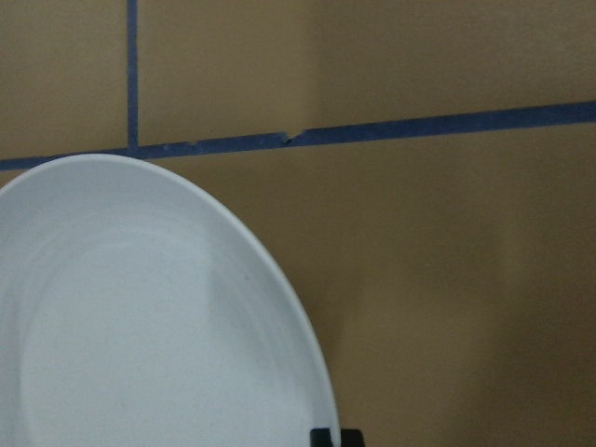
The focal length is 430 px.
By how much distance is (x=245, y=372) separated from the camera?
0.627ft

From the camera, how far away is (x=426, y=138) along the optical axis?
23.2cm

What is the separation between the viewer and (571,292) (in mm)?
203

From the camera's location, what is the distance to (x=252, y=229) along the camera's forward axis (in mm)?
274

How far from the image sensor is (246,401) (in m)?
0.188

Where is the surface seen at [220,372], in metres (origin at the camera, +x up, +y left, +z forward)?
(-0.067, 0.035, 0.191)

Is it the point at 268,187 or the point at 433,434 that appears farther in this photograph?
the point at 268,187

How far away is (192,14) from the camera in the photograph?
29.7cm

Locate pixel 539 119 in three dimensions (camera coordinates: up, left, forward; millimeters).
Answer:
(50, -117, 209)

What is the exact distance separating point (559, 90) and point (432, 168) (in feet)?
0.222

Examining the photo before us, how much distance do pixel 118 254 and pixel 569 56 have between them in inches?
9.14

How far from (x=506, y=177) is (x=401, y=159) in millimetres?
53

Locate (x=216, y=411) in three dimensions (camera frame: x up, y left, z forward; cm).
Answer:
(-8.2, 3.6, 18.8)

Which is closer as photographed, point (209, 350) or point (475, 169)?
point (209, 350)

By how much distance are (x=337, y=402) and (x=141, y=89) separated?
25.3 centimetres

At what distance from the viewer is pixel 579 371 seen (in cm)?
20.2

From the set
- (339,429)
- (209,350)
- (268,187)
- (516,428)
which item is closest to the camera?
(339,429)

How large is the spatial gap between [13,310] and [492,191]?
250mm

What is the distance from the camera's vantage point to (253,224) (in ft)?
0.899

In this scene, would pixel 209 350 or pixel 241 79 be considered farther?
pixel 241 79

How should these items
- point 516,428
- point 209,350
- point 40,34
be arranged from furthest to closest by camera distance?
point 40,34, point 516,428, point 209,350

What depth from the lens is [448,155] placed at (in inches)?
8.91

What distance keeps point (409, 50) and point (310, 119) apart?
0.067 meters
